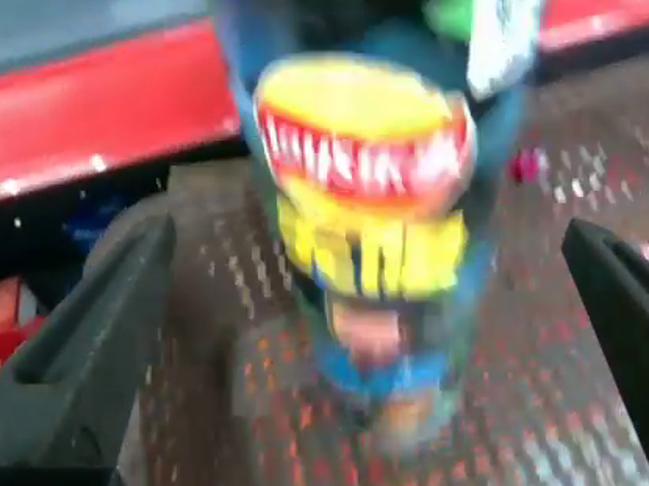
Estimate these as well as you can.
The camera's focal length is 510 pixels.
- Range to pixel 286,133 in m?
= 0.093
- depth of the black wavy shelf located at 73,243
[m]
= no black wavy shelf in this image
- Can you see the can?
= yep
